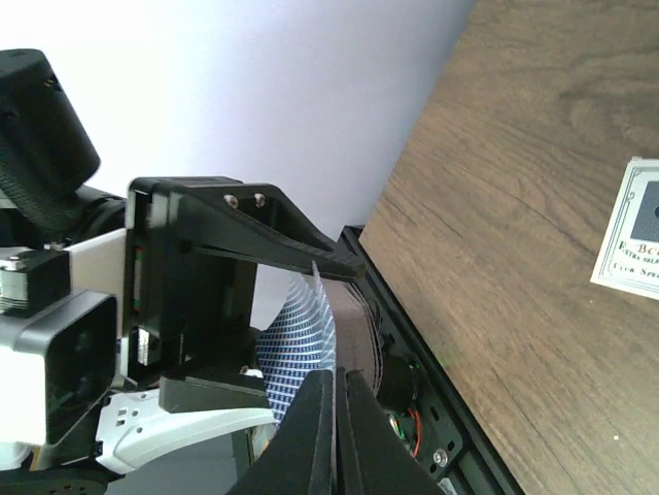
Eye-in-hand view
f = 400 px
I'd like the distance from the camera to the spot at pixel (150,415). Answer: Approximately 375 mm.
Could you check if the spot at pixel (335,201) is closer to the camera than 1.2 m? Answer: yes
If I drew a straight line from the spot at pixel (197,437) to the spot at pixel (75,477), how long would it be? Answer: 106 mm or so.
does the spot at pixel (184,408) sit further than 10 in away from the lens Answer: no
